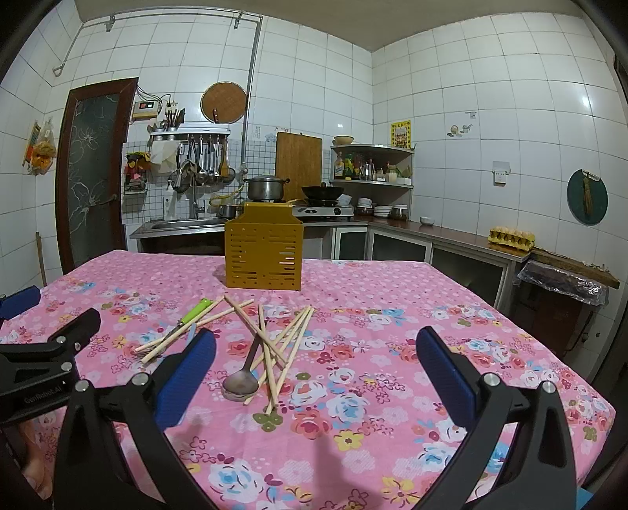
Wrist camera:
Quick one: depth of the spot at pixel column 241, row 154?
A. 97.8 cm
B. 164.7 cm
B
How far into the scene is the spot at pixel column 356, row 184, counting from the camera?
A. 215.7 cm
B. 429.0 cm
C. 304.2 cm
A
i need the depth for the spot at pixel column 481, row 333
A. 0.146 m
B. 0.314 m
B
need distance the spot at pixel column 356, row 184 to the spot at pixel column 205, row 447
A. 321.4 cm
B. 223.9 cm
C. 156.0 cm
B
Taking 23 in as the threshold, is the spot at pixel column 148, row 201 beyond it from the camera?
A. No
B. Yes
B
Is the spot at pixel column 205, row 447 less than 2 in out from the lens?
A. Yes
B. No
B
